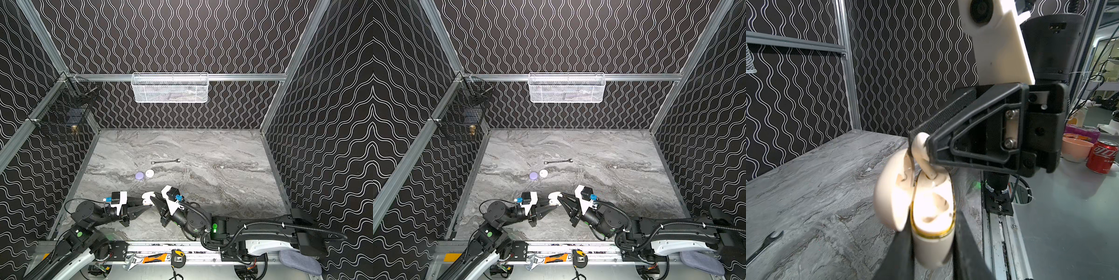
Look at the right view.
[INFO] the cream charging case at (x=931, y=250) z distance from camera: 68 mm
[INFO] the cream earbud at (x=920, y=146) z distance from camera: 92 mm
[INFO] the bench at (x=800, y=193) z distance from camera: 469 mm
[INFO] point (x=825, y=181) z distance from camera: 520 mm
